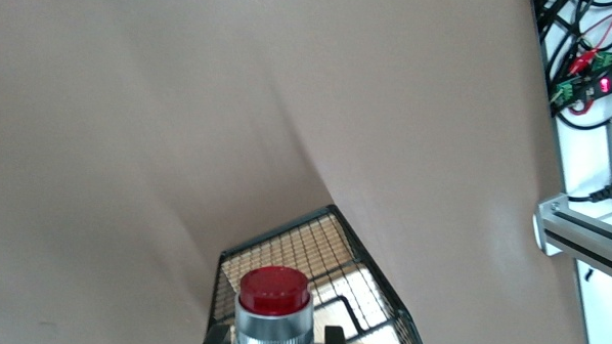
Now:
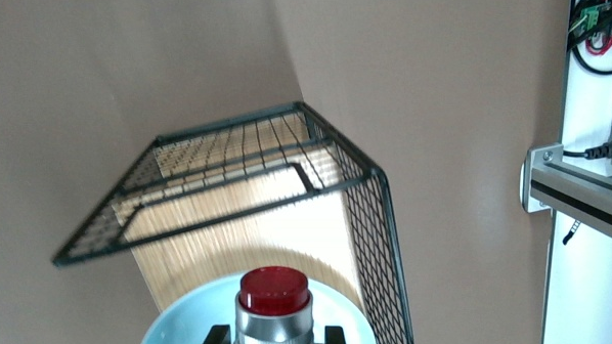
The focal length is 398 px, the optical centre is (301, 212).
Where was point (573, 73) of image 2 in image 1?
[563, 132]
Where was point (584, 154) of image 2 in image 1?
[589, 198]
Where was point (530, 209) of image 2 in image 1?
[549, 252]
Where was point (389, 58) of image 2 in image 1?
[399, 157]
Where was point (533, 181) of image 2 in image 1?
[546, 230]
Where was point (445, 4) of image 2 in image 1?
[438, 106]
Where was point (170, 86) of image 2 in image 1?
[227, 213]
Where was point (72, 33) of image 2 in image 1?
[149, 189]
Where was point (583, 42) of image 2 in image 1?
[565, 108]
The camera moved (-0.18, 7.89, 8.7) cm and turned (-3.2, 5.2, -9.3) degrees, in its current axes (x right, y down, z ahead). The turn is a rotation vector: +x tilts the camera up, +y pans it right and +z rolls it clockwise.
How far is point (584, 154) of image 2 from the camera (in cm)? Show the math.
Same point in image 1: (589, 198)
Lens distortion: small
With the camera's turn undone = (589, 198) rotated by (3.2, -5.2, 9.3) degrees = (538, 219)
Shift in y = 219 − 154 = 65 px
Pixels from centre = 219 − 212 = 7 px
Depth = (focal length × move down − pixels from centre × move ahead) ÷ shift = (398 × 7.89 − 7 × 8.7) ÷ 65 = (3140.22 − 60.9) ÷ 65 = 3079.32 ÷ 65 = 47.4 cm
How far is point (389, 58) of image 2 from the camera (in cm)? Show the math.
Same point in image 1: (399, 157)
Lens distortion: small
With the camera's turn undone = (399, 157) rotated by (3.2, -5.2, 9.3) degrees = (371, 149)
Shift in y = 149 − 58 = 91 px
Pixels from centre = 149 − 212 = -63 px
Depth = (focal length × move down − pixels from centre × move ahead) ÷ shift = (398 × 7.89 − (-63) × 8.7) ÷ 91 = (3140.22 − (-548.1)) ÷ 91 = 3688.32 ÷ 91 = 40.5 cm
